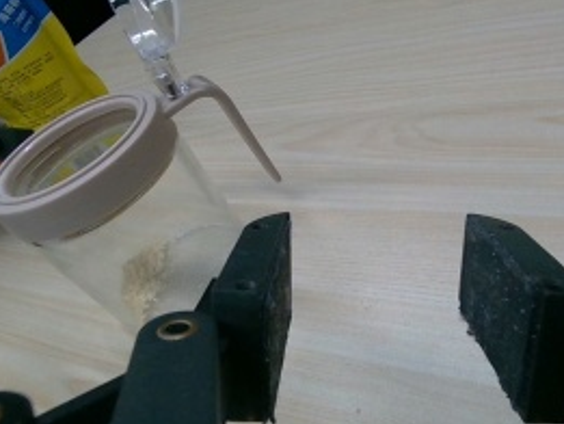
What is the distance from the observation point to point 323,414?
176 mm

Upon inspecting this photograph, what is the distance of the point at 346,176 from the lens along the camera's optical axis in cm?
26.8

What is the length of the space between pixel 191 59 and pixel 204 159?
0.648 feet

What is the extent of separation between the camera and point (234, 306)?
0.244ft

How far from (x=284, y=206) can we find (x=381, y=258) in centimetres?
7.6

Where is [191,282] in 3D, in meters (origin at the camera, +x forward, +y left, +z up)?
(0.217, 0.040, -0.032)

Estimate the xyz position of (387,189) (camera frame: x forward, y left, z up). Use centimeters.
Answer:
(24.6, -5.7, 1.2)

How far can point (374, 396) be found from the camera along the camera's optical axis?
0.17 m

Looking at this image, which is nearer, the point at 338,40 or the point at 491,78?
the point at 491,78

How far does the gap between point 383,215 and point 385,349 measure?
7.5cm

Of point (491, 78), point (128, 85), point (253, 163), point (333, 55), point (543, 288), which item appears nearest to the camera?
point (543, 288)

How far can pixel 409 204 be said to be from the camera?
0.23 m

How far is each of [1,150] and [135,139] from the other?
230 millimetres

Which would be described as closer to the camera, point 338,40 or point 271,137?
point 271,137

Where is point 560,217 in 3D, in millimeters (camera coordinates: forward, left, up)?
(190, -120, -2)

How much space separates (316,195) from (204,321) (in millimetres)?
197

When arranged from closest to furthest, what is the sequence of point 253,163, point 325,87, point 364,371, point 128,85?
1. point 364,371
2. point 253,163
3. point 325,87
4. point 128,85

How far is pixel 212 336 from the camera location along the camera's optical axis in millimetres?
70

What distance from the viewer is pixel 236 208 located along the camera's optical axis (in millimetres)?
289

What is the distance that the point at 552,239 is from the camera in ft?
0.61

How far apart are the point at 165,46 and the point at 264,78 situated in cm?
21.7

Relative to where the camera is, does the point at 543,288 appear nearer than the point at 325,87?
Yes

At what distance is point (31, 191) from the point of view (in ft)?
0.72
